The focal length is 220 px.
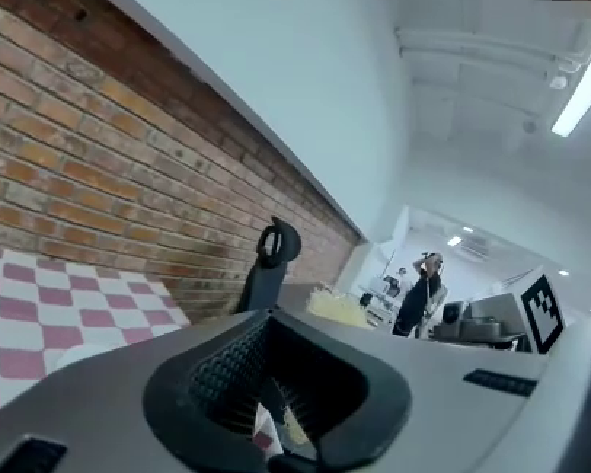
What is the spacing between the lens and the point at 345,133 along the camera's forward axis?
1.135 metres

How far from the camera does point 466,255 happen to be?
18.062ft

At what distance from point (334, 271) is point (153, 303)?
7.039 ft

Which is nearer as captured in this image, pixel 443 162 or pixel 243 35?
pixel 243 35

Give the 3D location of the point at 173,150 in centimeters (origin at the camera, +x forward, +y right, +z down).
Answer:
(59.1, -38.1, -26.4)

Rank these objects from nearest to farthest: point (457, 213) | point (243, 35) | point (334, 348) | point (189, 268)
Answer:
point (334, 348), point (243, 35), point (189, 268), point (457, 213)

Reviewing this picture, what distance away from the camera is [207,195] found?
2.541ft

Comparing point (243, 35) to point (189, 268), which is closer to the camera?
point (243, 35)

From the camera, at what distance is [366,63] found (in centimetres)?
100.5

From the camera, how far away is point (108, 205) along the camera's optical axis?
1.645ft

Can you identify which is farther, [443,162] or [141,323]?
[443,162]

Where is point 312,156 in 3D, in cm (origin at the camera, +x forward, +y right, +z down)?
(96.6, 8.2, -36.5)

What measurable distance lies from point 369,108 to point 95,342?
1657mm

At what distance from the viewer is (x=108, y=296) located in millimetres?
482

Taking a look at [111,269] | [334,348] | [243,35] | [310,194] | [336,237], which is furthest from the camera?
[336,237]

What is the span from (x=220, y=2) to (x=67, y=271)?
84.7cm

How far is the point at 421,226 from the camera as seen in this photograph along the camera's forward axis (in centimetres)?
604.4

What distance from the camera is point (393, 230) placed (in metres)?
2.753

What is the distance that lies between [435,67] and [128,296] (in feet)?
8.970

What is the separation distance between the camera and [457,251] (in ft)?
18.363

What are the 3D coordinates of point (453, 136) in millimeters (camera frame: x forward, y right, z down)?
(2537, 2216, -1286)

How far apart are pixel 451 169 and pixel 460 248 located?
418.3cm

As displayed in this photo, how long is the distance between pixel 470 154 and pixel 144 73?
135.62 inches
